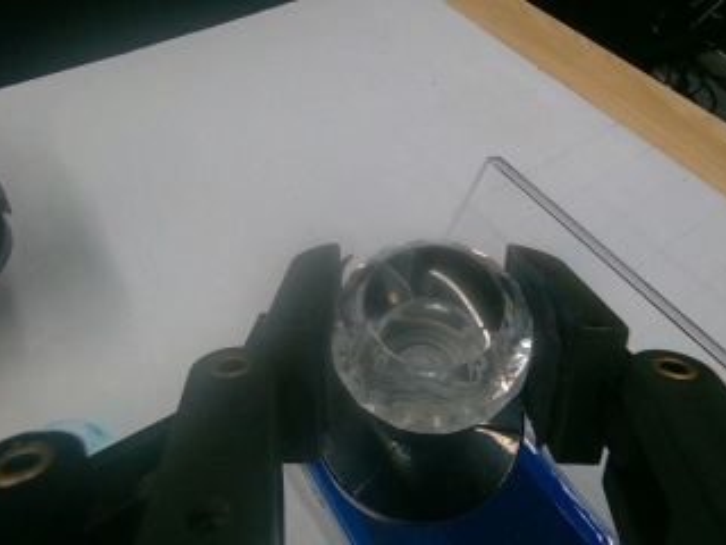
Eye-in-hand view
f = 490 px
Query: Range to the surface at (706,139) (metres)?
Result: 0.36 m.
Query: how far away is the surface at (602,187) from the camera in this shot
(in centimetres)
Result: 31 cm.
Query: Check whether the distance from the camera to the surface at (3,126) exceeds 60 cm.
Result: Nope.
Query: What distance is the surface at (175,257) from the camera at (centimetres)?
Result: 28 cm.
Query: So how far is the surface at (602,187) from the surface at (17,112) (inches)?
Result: 16 in.
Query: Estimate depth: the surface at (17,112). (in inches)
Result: 14 in.
